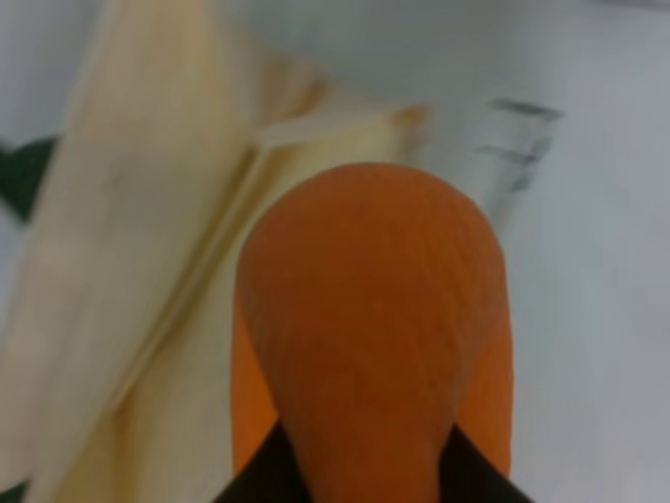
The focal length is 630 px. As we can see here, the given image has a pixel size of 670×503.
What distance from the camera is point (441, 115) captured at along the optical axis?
1.245 ft

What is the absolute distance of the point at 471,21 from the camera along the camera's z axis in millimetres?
382

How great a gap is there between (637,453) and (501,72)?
12.05 inches

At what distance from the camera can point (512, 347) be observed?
0.337 m

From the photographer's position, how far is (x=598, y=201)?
33.2cm

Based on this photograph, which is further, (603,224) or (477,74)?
(477,74)

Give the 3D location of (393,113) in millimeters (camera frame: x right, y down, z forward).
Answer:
(37, -87, 389)

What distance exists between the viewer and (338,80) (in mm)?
414

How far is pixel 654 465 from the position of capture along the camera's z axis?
0.309 ft

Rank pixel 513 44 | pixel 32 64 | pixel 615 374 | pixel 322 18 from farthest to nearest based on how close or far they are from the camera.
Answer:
1. pixel 32 64
2. pixel 322 18
3. pixel 513 44
4. pixel 615 374

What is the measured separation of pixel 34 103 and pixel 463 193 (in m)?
0.386

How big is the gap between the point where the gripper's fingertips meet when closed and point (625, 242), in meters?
0.251

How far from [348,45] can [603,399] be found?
1.152 ft

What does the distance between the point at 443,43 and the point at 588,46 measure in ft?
0.274

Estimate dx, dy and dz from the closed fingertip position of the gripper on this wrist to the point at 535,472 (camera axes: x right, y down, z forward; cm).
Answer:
(9.8, 7.9, 20.2)

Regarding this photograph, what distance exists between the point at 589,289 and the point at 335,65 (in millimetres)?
214

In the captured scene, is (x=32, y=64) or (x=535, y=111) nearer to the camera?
(x=535, y=111)

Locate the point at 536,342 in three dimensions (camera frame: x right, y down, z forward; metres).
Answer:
(0.107, 0.045, 0.333)

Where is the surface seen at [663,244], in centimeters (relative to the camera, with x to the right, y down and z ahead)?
(16.3, -0.5, 31.5)

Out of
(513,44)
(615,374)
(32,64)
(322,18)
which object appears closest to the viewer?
(615,374)

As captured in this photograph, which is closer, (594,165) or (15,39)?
(594,165)

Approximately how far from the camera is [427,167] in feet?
1.233

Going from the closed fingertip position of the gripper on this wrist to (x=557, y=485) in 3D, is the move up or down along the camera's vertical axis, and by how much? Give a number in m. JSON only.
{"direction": "down", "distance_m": 0.084}

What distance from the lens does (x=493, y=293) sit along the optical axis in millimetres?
335

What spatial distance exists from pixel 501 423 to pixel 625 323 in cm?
7.9

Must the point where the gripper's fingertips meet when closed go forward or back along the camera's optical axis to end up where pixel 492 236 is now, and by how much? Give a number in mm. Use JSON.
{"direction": "forward", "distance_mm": 229}

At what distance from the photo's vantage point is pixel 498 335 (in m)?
0.334
